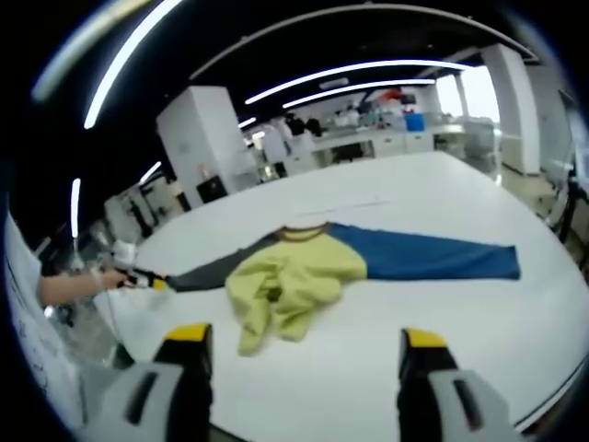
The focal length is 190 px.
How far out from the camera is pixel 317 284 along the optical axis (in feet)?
0.940

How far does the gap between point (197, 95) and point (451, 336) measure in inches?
137.76

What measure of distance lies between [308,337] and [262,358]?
0.075 m

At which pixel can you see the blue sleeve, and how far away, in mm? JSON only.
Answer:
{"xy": [433, 257], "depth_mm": 284}

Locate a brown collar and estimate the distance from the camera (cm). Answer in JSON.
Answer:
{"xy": [302, 231], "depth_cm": 50.5}

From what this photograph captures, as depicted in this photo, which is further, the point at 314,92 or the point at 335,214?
the point at 314,92

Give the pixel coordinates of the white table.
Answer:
(479, 312)

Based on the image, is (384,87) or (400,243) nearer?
(400,243)

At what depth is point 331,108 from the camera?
5.283 metres

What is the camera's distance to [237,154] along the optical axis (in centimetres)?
294.5

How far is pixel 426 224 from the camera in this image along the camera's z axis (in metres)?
0.371

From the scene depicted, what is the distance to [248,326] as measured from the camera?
277mm

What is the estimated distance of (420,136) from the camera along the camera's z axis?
178.5 cm

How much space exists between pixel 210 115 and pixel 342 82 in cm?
459.0

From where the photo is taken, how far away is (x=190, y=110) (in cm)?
208.4

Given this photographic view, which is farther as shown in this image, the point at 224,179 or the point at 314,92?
the point at 314,92

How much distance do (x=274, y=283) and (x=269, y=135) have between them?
8.124 feet

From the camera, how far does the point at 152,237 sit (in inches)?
52.23

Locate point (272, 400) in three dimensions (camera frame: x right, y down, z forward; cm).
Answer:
(-3.8, 20.2, 17.7)

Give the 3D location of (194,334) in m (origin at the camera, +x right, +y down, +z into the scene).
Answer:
(-0.060, 0.053, 0.085)
